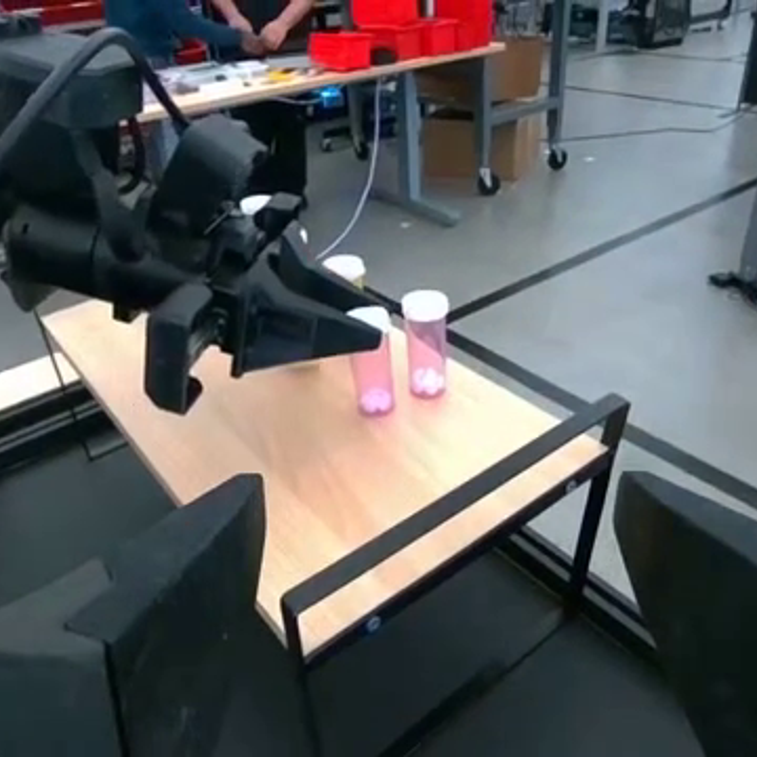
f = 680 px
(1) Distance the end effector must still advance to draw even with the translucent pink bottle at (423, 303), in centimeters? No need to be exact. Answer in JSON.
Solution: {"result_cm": 28}
